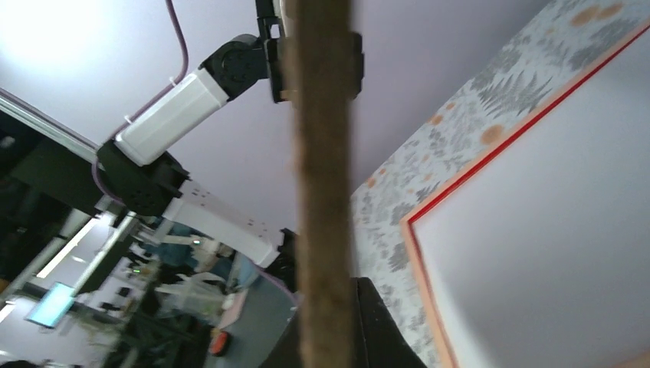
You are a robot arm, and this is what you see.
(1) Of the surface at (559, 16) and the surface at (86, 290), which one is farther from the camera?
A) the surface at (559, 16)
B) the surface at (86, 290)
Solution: B
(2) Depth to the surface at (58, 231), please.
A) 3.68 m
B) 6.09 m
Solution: A
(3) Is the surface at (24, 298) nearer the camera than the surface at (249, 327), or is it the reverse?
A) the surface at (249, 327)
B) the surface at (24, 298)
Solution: A
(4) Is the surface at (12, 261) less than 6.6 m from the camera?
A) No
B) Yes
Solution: B
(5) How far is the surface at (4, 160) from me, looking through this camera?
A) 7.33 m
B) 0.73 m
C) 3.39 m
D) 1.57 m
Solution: C
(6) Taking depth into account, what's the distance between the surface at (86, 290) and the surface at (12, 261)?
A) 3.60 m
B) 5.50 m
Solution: A
